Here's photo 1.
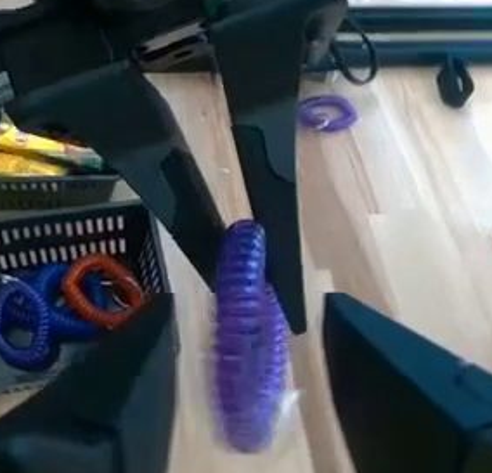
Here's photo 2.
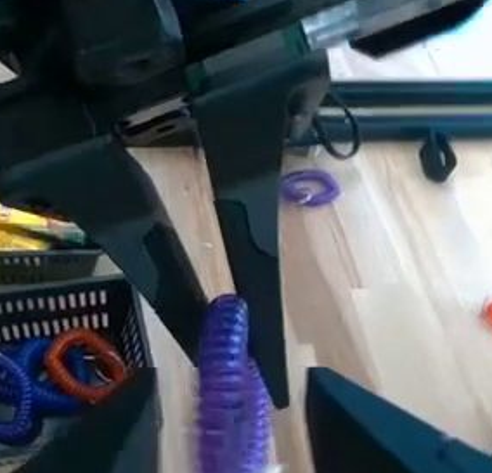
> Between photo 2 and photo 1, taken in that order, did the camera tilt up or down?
down
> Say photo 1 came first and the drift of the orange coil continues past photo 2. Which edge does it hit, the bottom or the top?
the bottom
